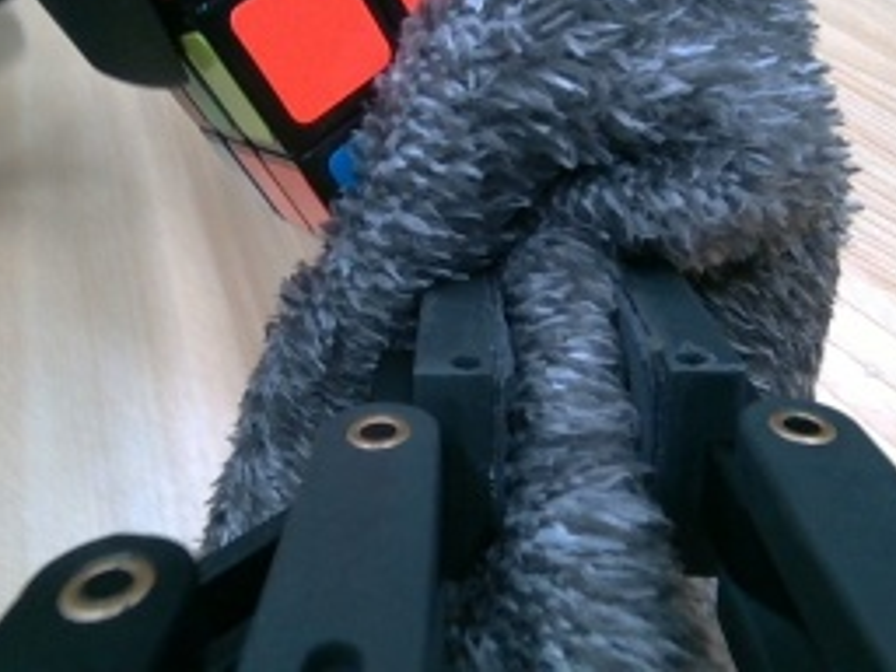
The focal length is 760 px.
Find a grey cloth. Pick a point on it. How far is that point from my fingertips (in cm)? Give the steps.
Where the fingertips would meet: pixel (541, 310), depth ≈ 11.2 cm
Grey cloth: pixel (617, 162), depth ≈ 9.4 cm
Forward = object depth − fingertip depth = 9.4 − 11.2 = -1.8 cm
Right of the fingertips ≈ 0.8 cm
Down from the fingertips ≈ -1.9 cm
Total distance = √(forward² + right² + down²) = √((-1.8)² + 0.8² + (-1.9)²) = 2.7 cm
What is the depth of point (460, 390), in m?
0.07
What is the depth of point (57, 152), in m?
0.30
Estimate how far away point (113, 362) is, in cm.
22.4
